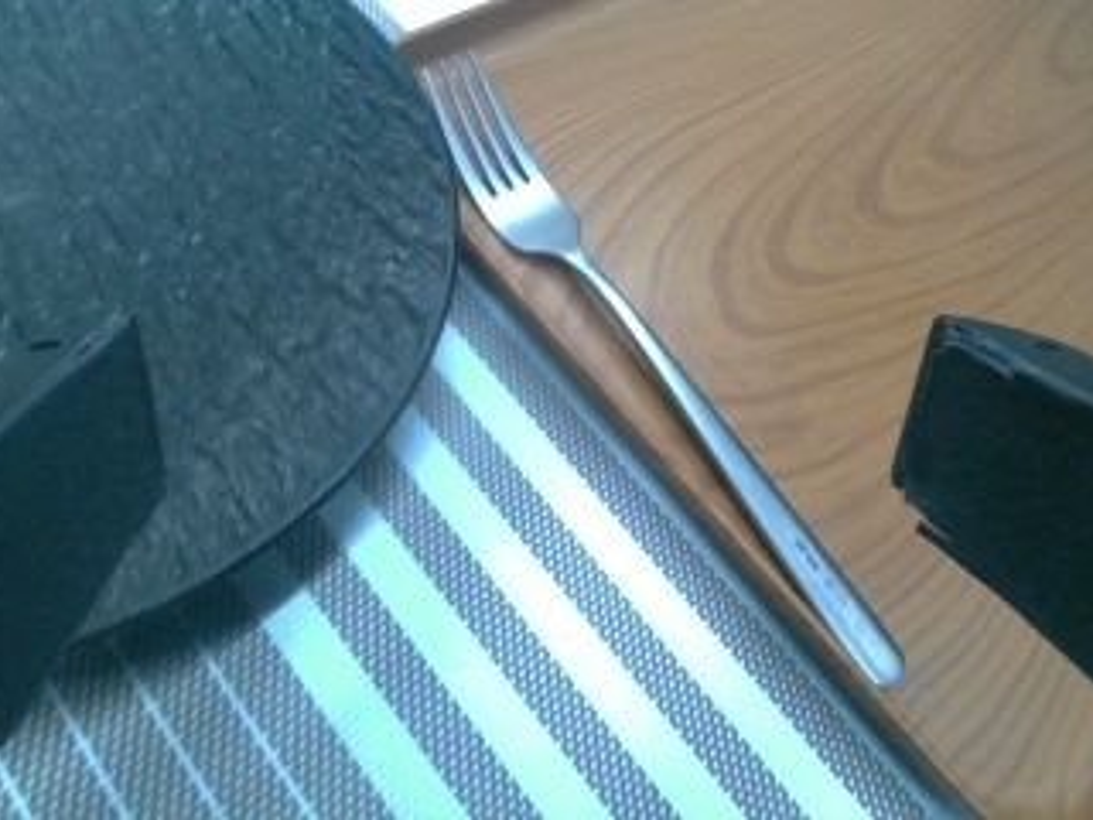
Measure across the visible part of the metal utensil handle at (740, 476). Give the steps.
Actual span: about 12.9 cm
Endpoints: (570, 255), (895, 677)
Apparent span = sqrt((895 - 570)^2 + (677 - 255)^2) = 533 px
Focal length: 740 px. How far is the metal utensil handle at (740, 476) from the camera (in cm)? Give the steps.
Distance from the camera = focal length * actual span / apparent span = 740 * 12.9 / 533 = 17.9 cm
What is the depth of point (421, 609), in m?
0.159
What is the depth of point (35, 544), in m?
0.066
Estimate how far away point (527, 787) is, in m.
0.148
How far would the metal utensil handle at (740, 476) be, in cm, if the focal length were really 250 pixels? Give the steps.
Distance from the camera = focal length * actual span / apparent span = 250 * 12.9 / 533 = 6.1 cm
